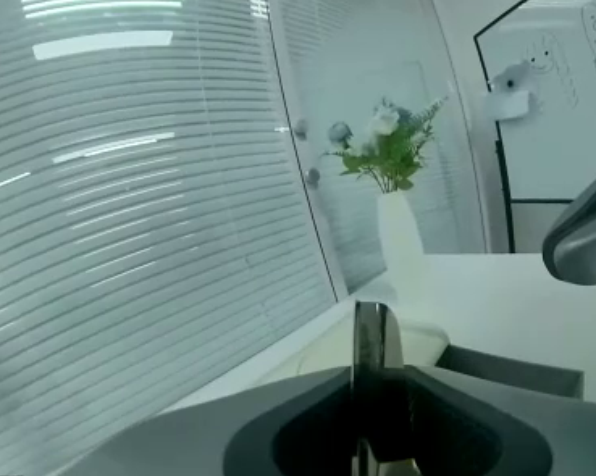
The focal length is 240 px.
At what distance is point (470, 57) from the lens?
3.061 feet

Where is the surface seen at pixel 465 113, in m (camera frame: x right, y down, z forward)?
(0.907, -0.749, 1.089)

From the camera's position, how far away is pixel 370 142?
346 mm

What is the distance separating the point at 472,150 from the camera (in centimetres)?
110.8

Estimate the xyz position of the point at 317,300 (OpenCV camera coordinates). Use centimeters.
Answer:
(3.9, 13.9, 53.6)

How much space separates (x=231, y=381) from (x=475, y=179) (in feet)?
4.76

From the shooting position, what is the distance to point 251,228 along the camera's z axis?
1.576ft

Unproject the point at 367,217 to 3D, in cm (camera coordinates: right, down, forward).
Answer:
(18.3, -5.8, 63.7)

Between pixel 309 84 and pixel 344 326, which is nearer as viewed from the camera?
pixel 344 326

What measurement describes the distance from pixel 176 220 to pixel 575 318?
2.041 ft

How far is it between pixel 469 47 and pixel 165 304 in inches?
66.27

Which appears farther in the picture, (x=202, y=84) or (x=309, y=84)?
(x=309, y=84)

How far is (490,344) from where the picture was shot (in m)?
0.23

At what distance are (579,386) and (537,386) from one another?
0.04 m

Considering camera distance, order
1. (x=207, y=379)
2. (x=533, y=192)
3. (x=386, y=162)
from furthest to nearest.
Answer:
(x=533, y=192) → (x=207, y=379) → (x=386, y=162)

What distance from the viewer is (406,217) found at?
1.268ft

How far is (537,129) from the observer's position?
664mm

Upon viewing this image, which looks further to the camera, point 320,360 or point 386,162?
point 386,162

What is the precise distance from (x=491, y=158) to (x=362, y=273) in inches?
42.69

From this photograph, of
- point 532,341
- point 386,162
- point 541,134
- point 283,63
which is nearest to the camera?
point 532,341

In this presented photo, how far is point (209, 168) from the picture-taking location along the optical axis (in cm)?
44.5

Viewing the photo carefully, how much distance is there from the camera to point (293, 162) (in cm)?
52.5

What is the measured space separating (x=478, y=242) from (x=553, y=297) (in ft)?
3.60
